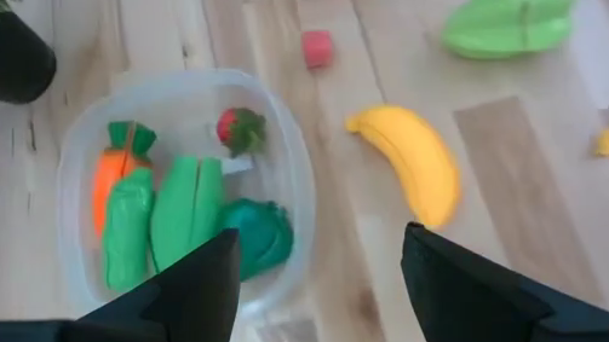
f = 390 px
> Please report the distance between the lens and the tupperware @ (x=85, y=172). In centimeters, please.
27.3 cm or so.
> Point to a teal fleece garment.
I'd need a view that shows the teal fleece garment, and this one doesn't.
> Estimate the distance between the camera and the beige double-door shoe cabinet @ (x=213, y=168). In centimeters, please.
There isn't a beige double-door shoe cabinet in this view.
